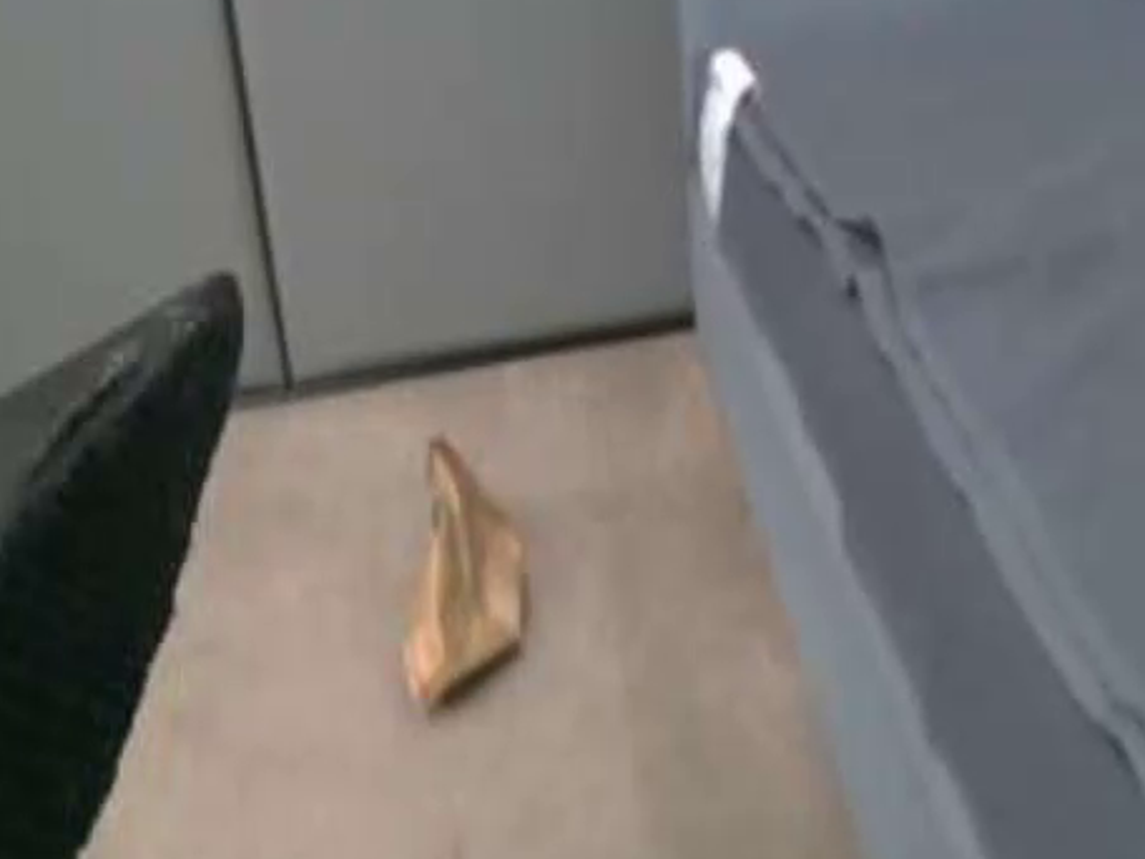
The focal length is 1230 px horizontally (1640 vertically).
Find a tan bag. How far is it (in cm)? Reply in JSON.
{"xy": [468, 576], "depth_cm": 90.9}
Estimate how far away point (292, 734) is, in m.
0.825
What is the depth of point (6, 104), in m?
1.045
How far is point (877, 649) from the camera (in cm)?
55.7
